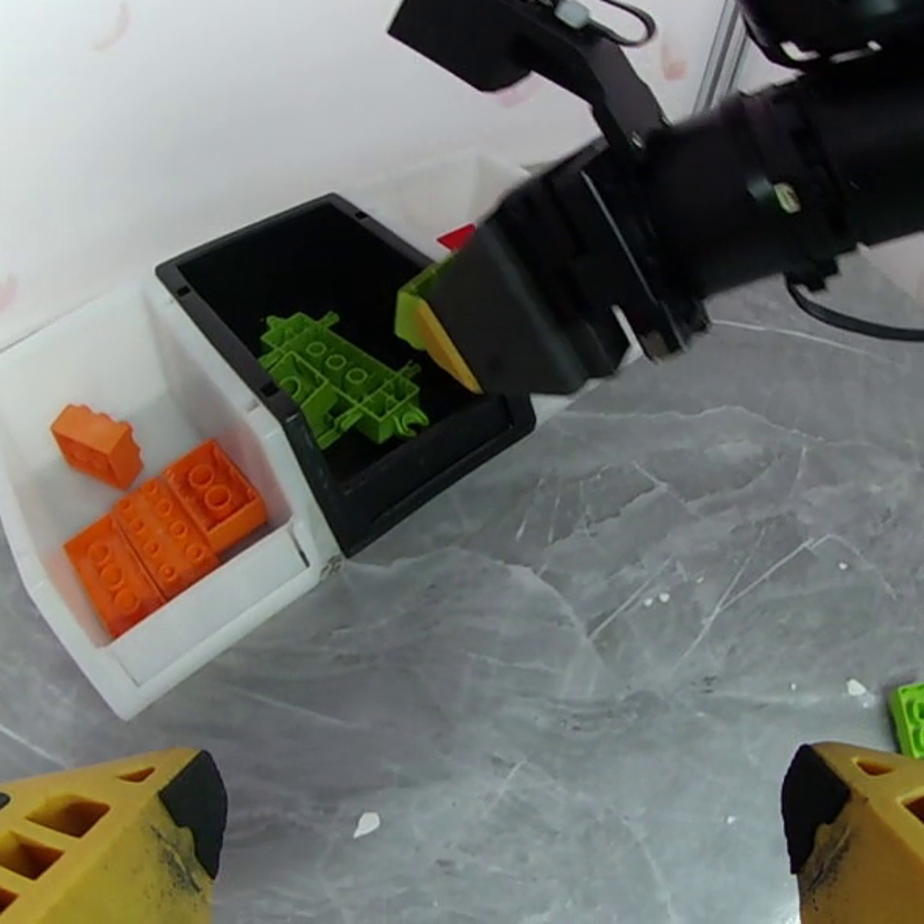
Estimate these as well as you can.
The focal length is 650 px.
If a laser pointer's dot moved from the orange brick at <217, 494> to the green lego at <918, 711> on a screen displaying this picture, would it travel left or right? right
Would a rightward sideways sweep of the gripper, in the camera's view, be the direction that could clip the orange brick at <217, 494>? no
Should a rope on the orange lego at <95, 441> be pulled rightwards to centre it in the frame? yes
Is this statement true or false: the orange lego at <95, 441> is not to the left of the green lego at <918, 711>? false
